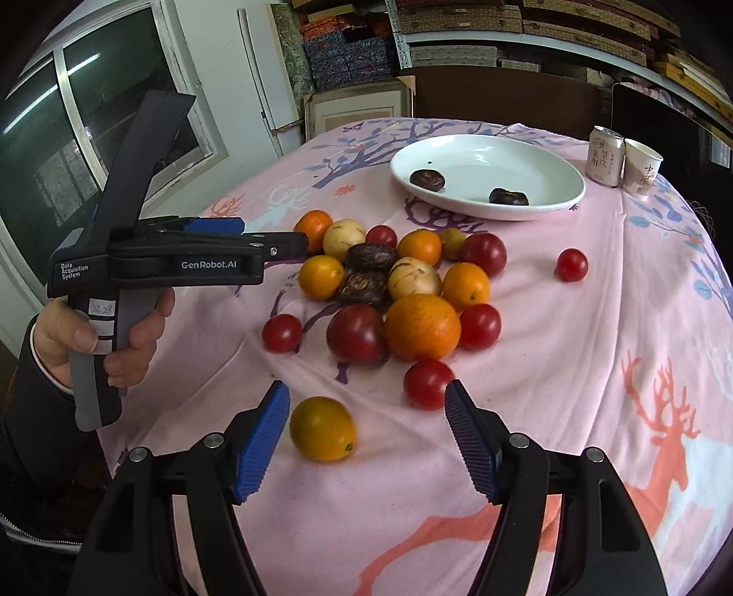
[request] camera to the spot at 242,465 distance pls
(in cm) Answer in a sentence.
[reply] The spot at 242,465 appears at a camera distance of 6.7 cm.
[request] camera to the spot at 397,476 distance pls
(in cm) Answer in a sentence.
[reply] The spot at 397,476 appears at a camera distance of 13.5 cm.
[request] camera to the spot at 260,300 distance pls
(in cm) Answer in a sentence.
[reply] The spot at 260,300 appears at a camera distance of 25.6 cm.
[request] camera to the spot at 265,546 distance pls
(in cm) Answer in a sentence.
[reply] The spot at 265,546 appears at a camera distance of 11.4 cm.
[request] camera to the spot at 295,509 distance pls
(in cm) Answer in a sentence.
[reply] The spot at 295,509 appears at a camera distance of 12.9 cm.
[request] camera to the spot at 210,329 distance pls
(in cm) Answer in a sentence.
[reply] The spot at 210,329 appears at a camera distance of 24.3 cm.
